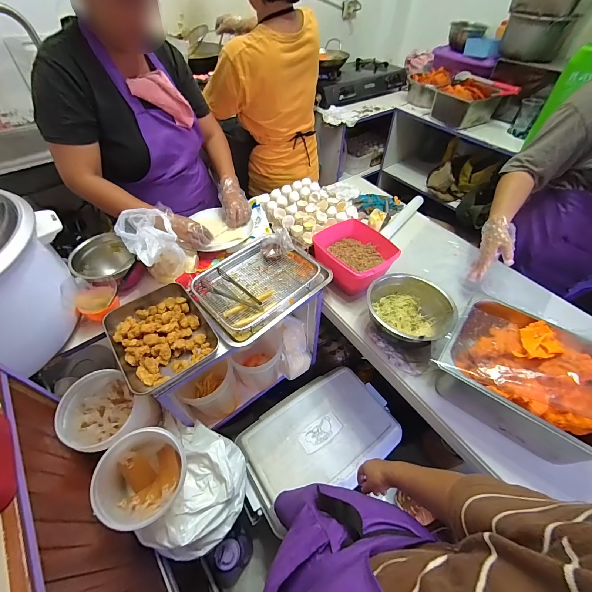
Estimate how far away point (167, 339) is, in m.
0.67
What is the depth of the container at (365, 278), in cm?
88.3
